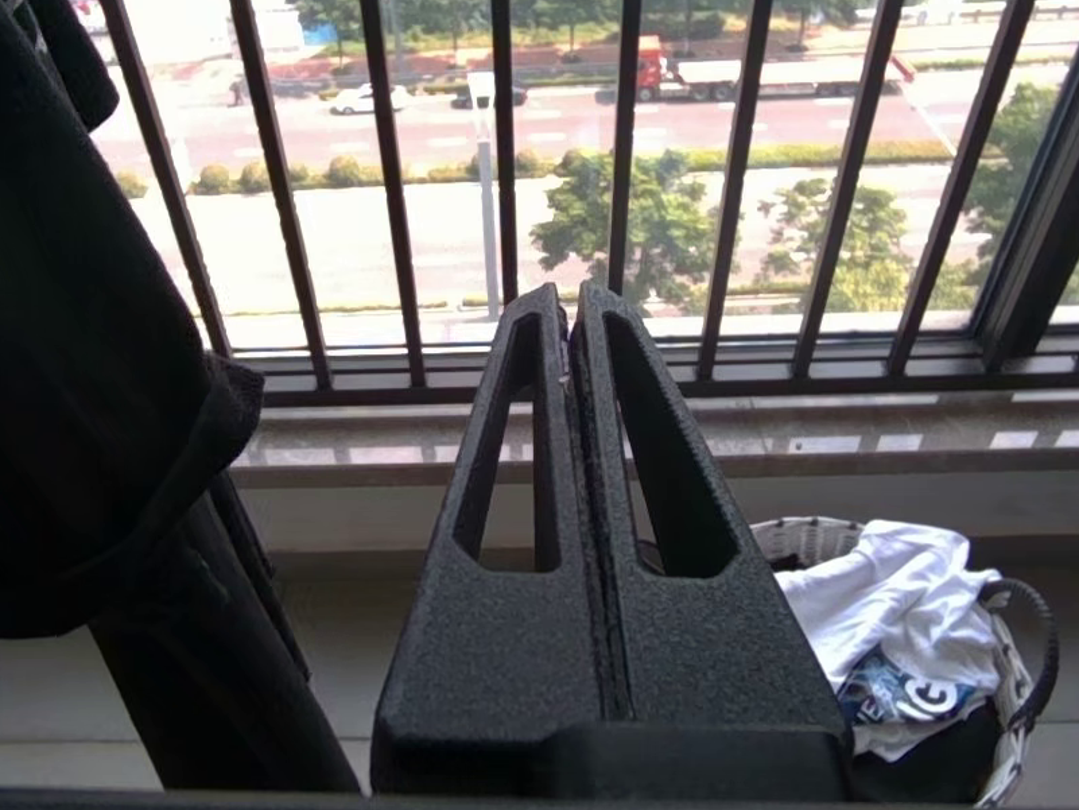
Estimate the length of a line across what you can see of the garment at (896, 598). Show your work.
Actual size ≈ 20.9 cm
Endpoints: (864, 529), (953, 721)
Size in pixels = √((953 − 864)² + (721 − 529)²) = 212 px
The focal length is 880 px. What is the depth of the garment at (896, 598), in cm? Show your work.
Distance = focal length × actual size ÷ size in pixels = 880 × 20.9 ÷ 212 = 86.8 cm
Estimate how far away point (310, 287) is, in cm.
114.6
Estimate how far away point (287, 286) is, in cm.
118.5
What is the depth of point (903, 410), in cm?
121.2
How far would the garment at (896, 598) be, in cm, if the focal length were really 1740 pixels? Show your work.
Distance = focal length × actual size ÷ size in pixels = 1740 × 20.9 ÷ 212 = 171.5 cm
